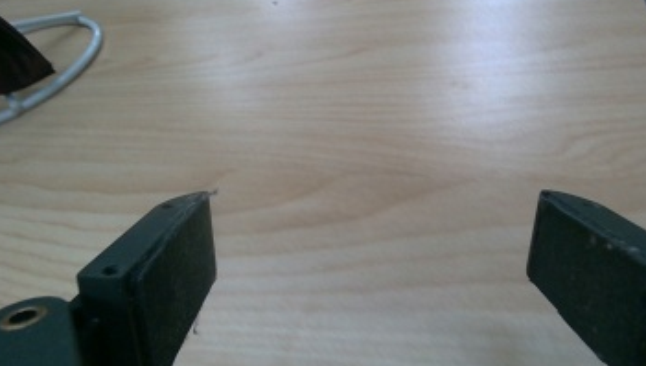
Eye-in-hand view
Estimate the camera's range to the point at (118, 205). Report lengths in centimetres.
Answer: 19.3cm.
What is the depth value of the point at (140, 92) in centimetres?
Answer: 25.1cm.
What distance is the point at (418, 256) from the camera at in centimetres?
Answer: 14.5cm.
The point at (102, 129) is how far from the camera in centimetres?
Answer: 23.5cm.
